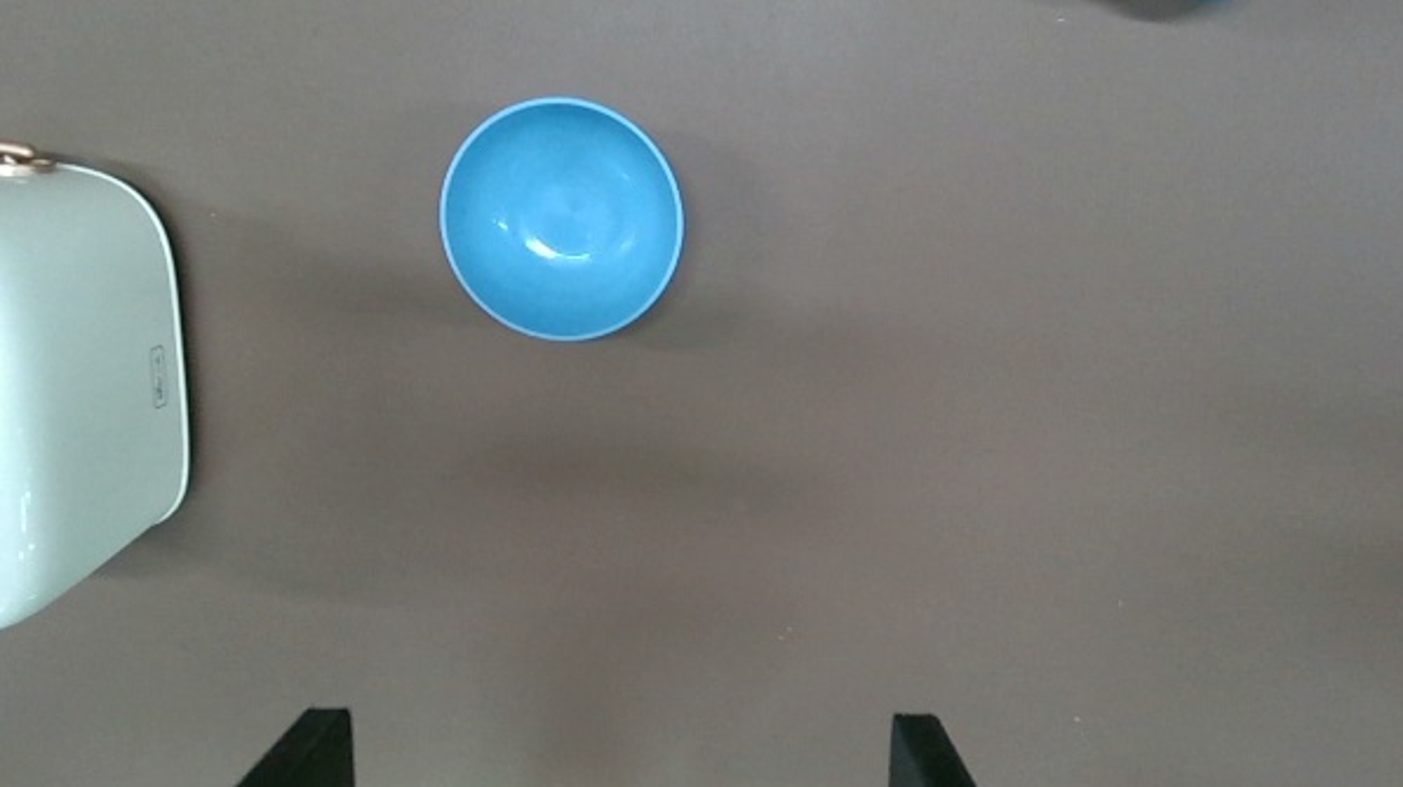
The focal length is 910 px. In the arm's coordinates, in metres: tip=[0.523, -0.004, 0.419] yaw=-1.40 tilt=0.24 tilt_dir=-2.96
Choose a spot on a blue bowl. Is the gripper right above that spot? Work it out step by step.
Blue bowl: pixel (560, 196)
Spot straight below the gripper: (661, 286)
Error right in the picture: about -0.059 m
Error up in the picture: about 0.047 m
Picture right, in the arm's axes = (cos(yaw), sin(yaw)) = (cos(-1.40), sin(-1.40)) = (0.170, -0.985)
Picture up, in the arm's axes = (-sin(yaw), cos(yaw)) = (0.985, 0.170)
Move = error right * picture right + error up * picture up = -0.059 * (0.170, -0.985) + 0.047 * (0.985, 0.170) = (0.036, 0.066) m
New position = tip + move = (0.523, -0.004) + (0.036, 0.066) = (0.559, 0.062) m
Length of the move = sqrt(0.036^2 + 0.066^2) = 0.075 m
Lined up (within 0.02 m)? 0.075 >= 0.02, so no
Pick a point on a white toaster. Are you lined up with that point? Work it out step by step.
White toaster: pixel (57, 454)
Spot straight below the gripper: (661, 286)
Error right in the picture: about -0.306 m
Error up in the picture: about -0.061 m
Picture right, in the arm's axes = (cos(yaw), sin(yaw)) = (cos(-1.40), sin(-1.40)) = (0.170, -0.985)
Picture up, in the arm's axes = (-sin(yaw), cos(yaw)) = (0.985, 0.170)
Move = error right * picture right + error up * picture up = -0.306 * (0.170, -0.985) + (-0.061) * (0.985, 0.170) = (-0.112, 0.291) m
New position = tip + move = (0.523, -0.004) + (-0.112, 0.291) = (0.411, 0.287) m
Length of the move = sqrt((-0.112)^2 + 0.291^2) = 0.312 m
Lined up (within 0.02 m)? 0.312 >= 0.02, so no
